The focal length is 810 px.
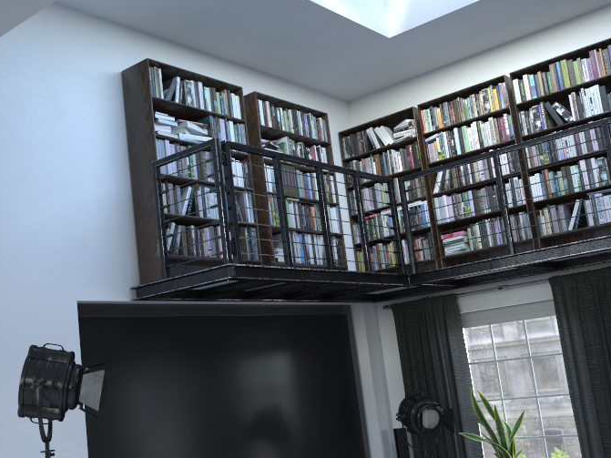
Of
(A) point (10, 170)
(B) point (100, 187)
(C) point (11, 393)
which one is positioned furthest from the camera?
(B) point (100, 187)

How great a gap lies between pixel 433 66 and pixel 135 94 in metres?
3.18

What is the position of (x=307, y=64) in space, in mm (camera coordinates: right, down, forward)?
(12, -1478, 7290)

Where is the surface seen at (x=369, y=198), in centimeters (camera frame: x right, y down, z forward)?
(61, -30, 791)

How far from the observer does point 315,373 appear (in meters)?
7.24

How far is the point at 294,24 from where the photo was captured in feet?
21.1

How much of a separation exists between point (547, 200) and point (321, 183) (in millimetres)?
2047

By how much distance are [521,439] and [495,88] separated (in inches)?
122

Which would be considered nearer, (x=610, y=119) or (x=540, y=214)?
(x=610, y=119)

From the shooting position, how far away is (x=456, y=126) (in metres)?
7.43

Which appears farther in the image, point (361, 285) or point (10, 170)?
point (361, 285)

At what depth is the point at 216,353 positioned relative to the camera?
6284 mm

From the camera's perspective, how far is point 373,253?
7.82 metres

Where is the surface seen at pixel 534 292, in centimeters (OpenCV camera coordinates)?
(196, 55, 713)

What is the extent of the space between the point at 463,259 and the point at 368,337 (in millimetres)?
1180

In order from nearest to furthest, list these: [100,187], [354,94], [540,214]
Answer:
[100,187] → [540,214] → [354,94]

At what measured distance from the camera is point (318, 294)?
6.72 m

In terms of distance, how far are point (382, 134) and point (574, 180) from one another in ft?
6.22

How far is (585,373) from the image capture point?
264 inches

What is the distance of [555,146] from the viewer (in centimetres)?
684

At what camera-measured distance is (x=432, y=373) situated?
7525 millimetres

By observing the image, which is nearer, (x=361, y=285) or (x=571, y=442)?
(x=361, y=285)

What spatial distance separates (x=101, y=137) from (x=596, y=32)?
13.8ft
